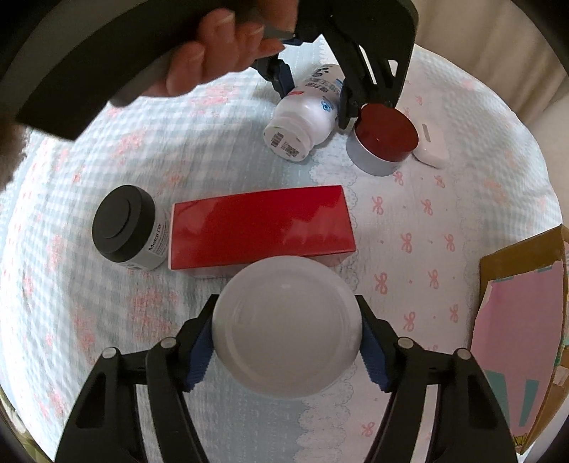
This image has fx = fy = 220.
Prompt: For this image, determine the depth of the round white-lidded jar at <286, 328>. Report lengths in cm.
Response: 9.1 centimetres

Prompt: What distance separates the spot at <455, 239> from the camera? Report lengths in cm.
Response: 15.7 centimetres

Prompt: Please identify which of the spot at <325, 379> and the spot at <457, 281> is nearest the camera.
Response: the spot at <325, 379>

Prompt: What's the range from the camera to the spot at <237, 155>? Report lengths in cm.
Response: 17.8 centimetres

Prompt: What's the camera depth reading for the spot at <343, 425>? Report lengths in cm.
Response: 11.9 centimetres

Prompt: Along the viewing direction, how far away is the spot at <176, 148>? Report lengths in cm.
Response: 18.0 centimetres

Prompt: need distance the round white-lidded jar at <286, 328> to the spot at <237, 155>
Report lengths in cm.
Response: 15.1 centimetres

